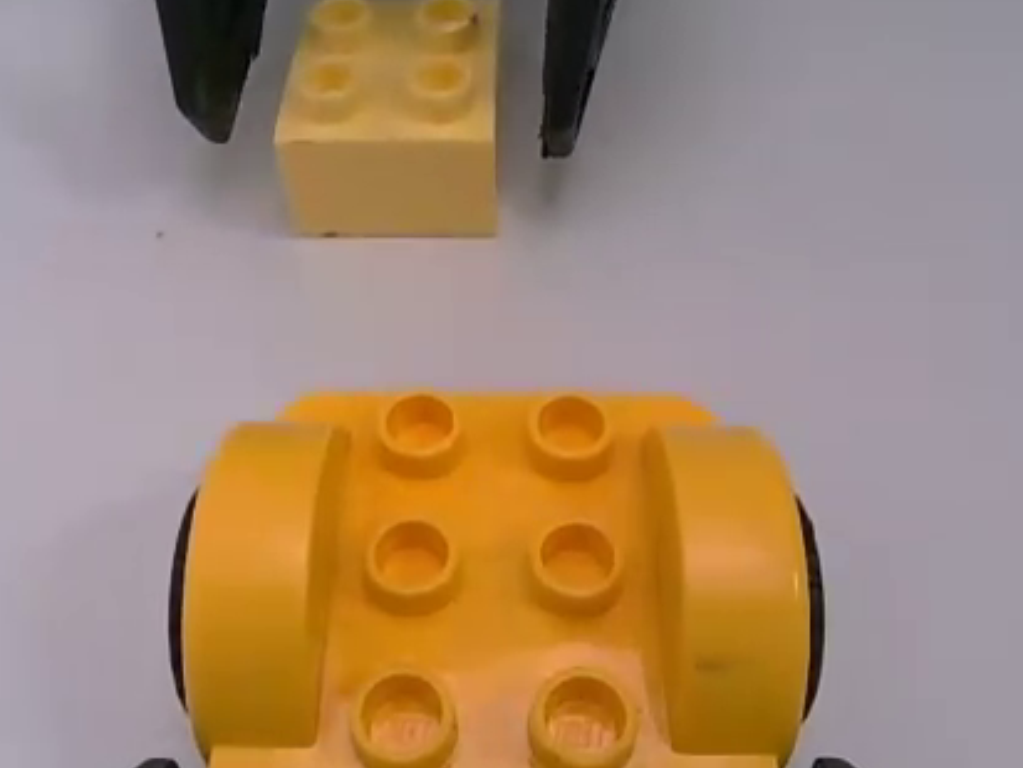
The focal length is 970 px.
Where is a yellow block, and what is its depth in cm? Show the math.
Location: (390, 100)
Edges: (386, 1), (386, 234)
Apparent size = 234 − 1 = 233 px
True size ≈ 3.7 cm
Depth = focal length × true size / apparent size = 970 × 3.7 / 233 = 15.4 cm
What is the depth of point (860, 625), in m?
0.116
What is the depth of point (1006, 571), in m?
0.119
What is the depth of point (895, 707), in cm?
11.0
